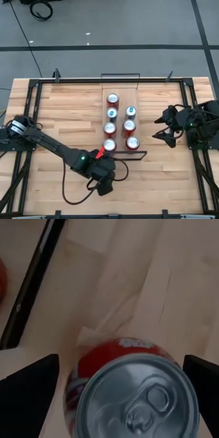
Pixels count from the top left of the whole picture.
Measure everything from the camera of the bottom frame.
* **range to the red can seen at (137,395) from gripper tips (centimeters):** 2.3
